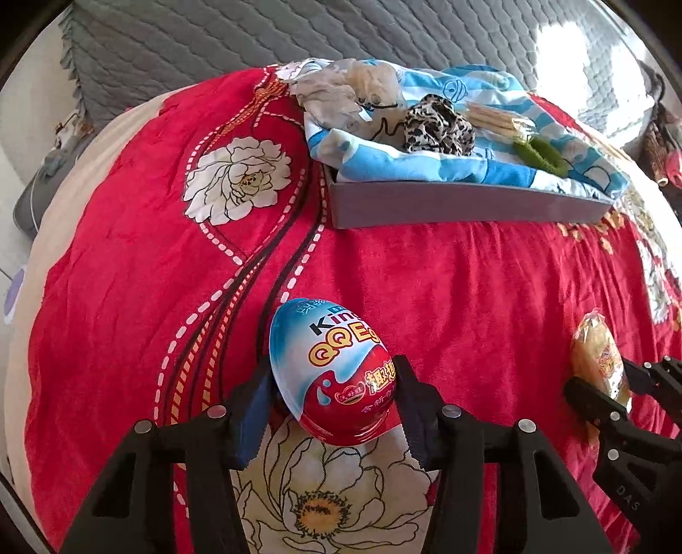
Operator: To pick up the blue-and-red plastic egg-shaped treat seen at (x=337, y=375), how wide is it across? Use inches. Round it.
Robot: 2
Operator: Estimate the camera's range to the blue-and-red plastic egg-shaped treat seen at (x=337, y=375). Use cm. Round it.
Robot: 9
